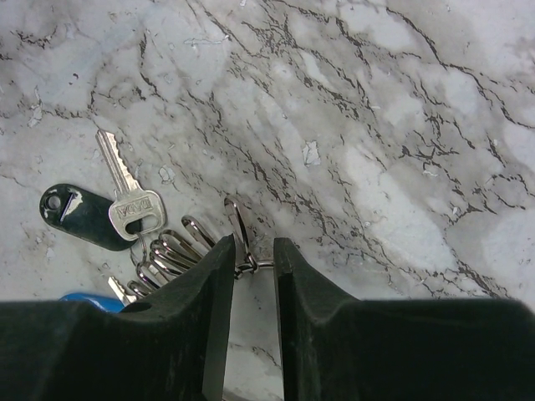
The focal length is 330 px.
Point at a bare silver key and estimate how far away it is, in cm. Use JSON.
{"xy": [136, 204], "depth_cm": 15.7}
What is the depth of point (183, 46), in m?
0.147
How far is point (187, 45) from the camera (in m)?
0.146
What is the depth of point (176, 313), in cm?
6.5
